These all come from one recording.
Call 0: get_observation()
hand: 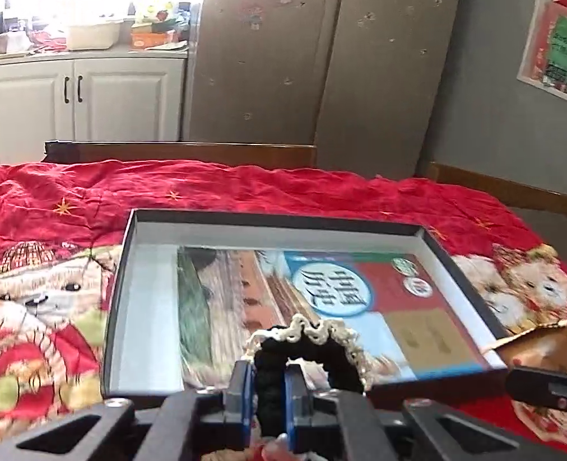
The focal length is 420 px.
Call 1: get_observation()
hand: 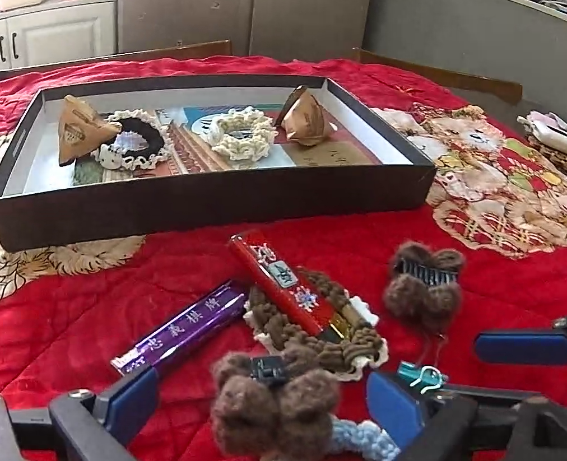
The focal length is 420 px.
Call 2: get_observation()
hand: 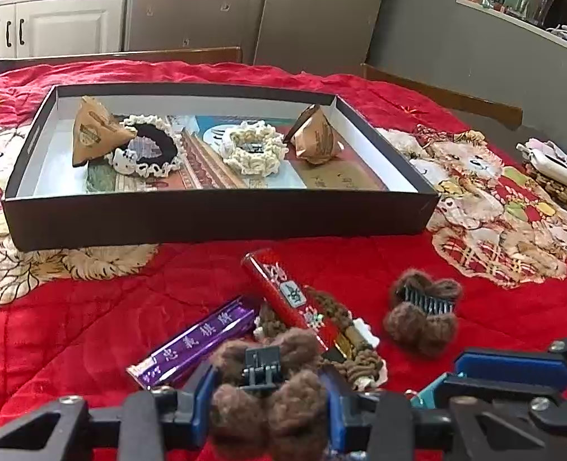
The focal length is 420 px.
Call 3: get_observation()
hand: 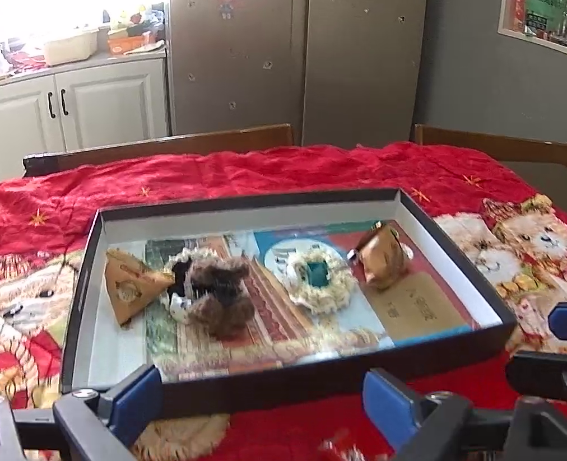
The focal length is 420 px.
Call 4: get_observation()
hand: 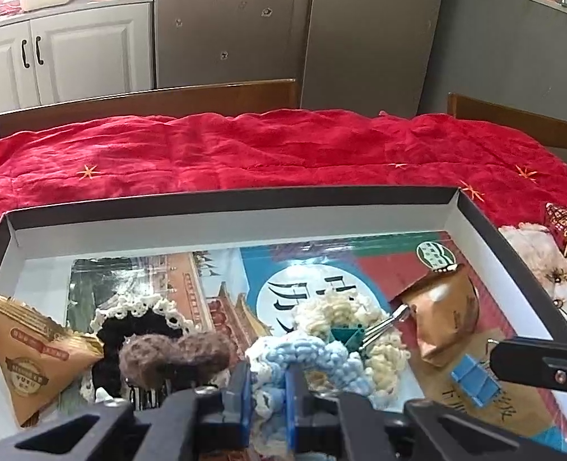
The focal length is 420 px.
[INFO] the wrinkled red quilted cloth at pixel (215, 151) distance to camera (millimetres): 371
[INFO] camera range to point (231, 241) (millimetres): 262
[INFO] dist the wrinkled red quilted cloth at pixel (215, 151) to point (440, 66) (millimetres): 1282
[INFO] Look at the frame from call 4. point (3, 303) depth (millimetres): 156
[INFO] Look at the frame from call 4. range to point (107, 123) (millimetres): 383
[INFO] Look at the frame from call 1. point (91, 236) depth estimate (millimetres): 242
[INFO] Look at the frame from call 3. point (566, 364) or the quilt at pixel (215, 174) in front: point (566, 364)
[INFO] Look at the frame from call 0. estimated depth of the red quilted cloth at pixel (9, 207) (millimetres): 404
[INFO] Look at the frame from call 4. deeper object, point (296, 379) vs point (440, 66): point (440, 66)
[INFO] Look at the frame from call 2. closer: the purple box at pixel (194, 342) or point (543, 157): purple box at pixel (194, 342)
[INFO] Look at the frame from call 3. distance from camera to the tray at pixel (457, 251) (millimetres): 352
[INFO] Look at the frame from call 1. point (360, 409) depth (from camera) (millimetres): 172
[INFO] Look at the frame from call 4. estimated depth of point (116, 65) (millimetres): 1376
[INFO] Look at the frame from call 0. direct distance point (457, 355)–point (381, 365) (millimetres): 78
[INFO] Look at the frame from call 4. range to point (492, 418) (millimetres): 181
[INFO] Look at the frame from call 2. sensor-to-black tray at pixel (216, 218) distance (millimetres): 267
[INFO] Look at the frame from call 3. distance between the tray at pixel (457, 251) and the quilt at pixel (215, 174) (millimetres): 313
